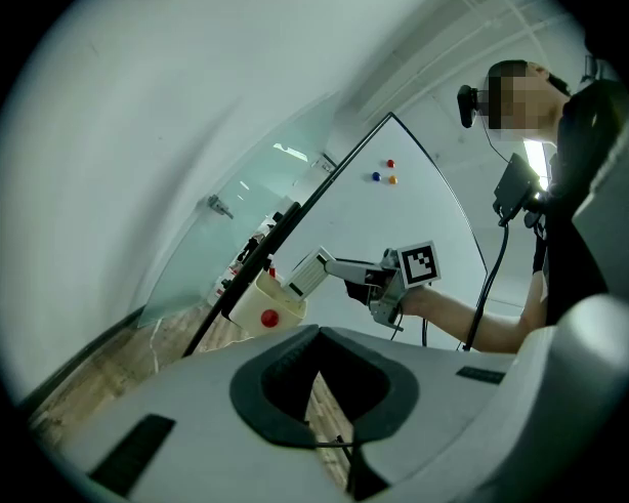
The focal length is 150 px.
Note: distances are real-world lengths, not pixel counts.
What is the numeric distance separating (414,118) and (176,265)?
319.8 cm

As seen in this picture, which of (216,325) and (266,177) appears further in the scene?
(216,325)

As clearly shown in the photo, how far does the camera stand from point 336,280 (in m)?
0.402

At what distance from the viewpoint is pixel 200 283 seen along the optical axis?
4.125 ft

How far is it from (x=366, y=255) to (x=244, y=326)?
34.7cm

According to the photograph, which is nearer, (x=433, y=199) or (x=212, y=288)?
(x=433, y=199)

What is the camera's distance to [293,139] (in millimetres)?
1123

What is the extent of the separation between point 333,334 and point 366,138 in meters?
0.558

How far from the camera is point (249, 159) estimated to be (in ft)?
2.872

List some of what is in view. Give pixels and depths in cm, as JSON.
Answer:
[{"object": "eraser", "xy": [305, 274], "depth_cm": 28.3}, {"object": "tray", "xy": [262, 305], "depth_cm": 25.8}]

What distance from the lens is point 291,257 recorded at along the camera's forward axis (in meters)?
0.373

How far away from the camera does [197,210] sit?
749 mm

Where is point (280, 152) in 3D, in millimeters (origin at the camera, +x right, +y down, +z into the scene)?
(-280, -800, 1103)

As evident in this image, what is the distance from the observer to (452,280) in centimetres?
55.6

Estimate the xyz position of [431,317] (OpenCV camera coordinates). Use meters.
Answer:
(0.200, 0.114, 0.216)

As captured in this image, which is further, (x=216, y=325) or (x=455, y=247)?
(x=216, y=325)

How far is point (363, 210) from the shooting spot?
1.379 ft

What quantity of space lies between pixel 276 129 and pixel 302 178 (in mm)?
1095
